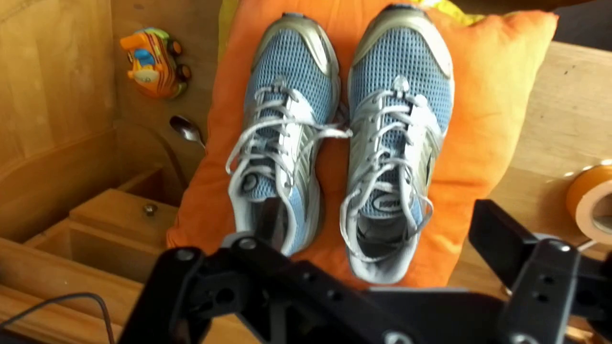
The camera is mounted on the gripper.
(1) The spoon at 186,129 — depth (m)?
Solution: About 0.670 metres
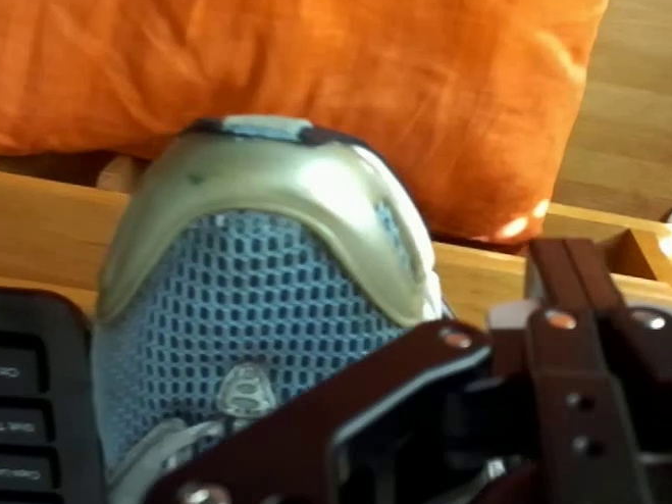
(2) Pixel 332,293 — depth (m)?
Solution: About 0.184 metres
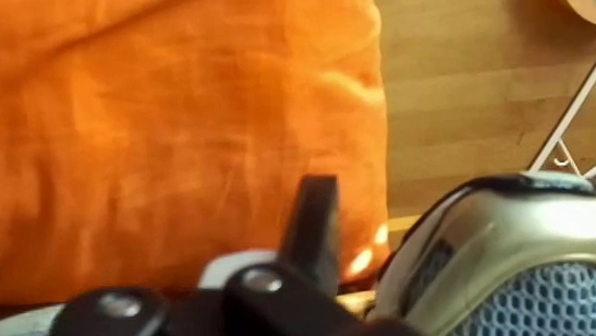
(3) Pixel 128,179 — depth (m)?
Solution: About 0.430 metres
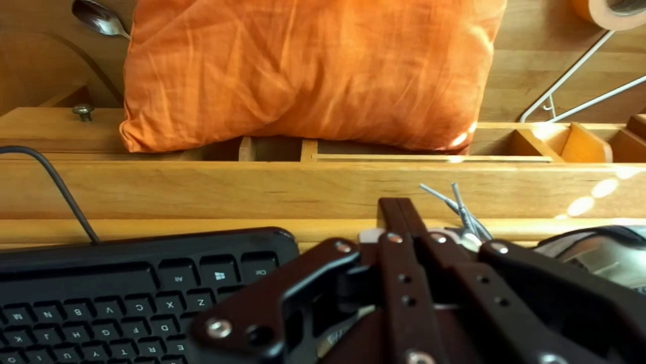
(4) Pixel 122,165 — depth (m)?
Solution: About 0.255 metres
